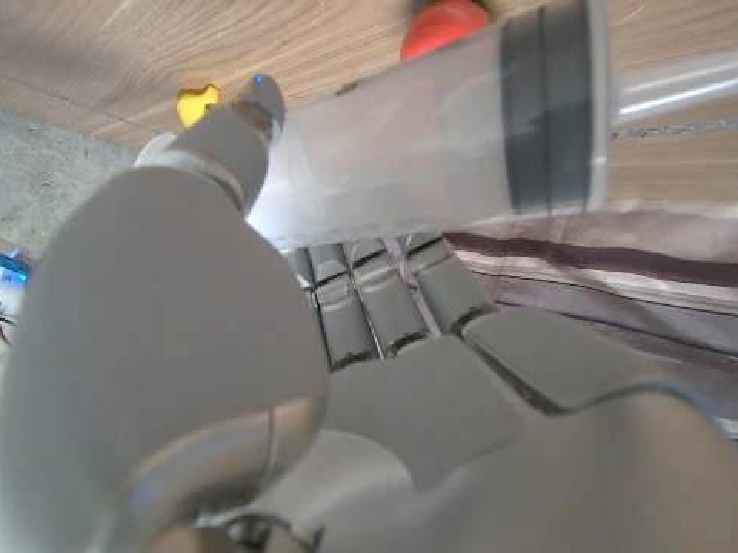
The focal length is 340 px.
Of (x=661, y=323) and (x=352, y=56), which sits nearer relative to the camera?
(x=352, y=56)

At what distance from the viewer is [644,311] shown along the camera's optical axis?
22.42 inches

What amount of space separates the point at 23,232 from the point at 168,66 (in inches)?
21.98

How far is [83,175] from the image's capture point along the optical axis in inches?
26.98

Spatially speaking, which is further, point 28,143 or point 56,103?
point 28,143

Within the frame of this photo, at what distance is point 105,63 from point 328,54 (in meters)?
0.271

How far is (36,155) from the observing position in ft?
2.021

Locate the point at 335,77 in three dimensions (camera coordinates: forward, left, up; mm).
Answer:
(332, 33, 175)

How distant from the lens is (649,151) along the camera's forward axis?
0.410m

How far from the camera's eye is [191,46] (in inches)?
12.03

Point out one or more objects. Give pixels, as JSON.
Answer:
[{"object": "syringe", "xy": [460, 125]}]

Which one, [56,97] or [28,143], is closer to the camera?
[56,97]

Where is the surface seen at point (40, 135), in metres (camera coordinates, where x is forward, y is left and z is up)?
(0.620, 0.656, 0.259)

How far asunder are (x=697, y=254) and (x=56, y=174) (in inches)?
44.38

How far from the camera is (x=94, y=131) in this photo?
0.636 meters

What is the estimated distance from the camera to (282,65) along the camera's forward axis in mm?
321

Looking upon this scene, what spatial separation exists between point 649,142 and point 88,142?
0.950 meters

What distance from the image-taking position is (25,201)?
61.0cm
